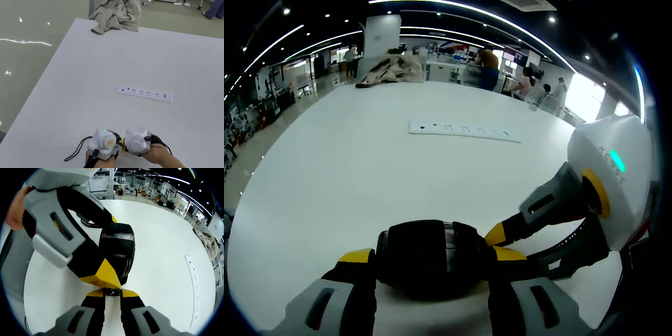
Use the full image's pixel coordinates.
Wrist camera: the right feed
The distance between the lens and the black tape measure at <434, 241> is 8 cm.
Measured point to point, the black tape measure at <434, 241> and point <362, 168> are 19 cm apart.
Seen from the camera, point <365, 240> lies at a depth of 15 cm.
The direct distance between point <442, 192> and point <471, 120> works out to 28 cm.
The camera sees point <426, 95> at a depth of 51 cm.
